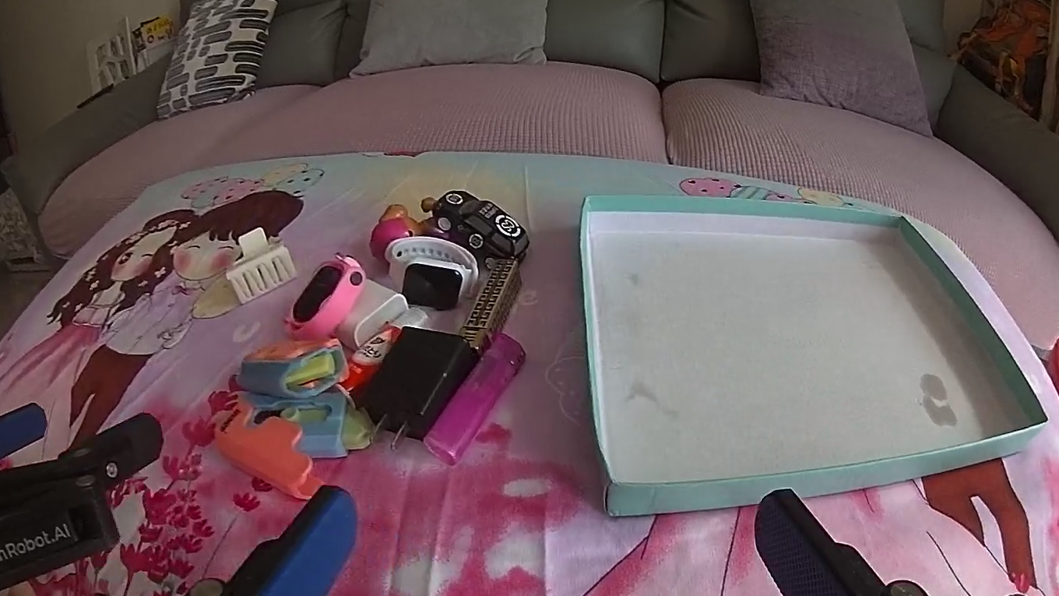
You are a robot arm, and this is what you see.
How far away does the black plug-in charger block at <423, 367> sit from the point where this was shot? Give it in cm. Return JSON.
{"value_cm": 23.3}
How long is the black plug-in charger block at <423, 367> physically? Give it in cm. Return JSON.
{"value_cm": 6.0}
